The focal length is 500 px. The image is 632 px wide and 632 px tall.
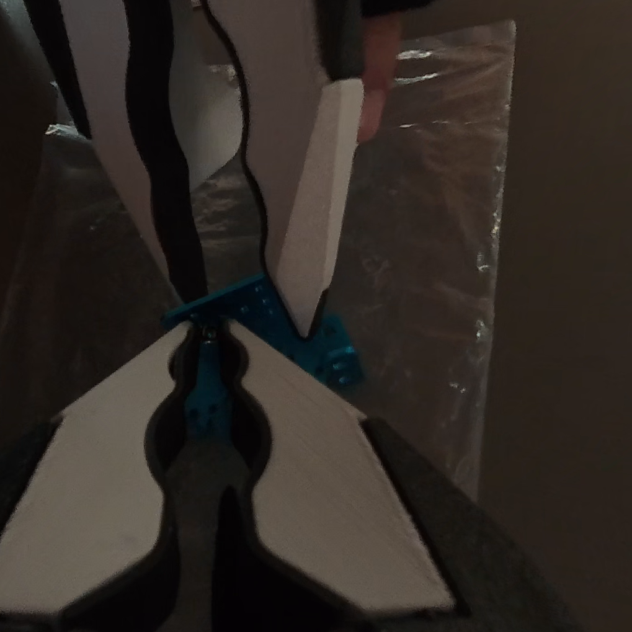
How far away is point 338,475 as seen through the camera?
0.270 ft

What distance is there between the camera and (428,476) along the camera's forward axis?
8.6cm

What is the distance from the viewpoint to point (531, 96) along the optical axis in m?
0.18

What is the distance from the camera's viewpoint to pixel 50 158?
209mm

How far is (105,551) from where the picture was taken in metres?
0.06

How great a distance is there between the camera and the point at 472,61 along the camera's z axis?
0.19 meters

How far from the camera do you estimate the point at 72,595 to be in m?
0.06

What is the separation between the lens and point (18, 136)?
21.9 centimetres

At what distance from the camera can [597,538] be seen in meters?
0.13
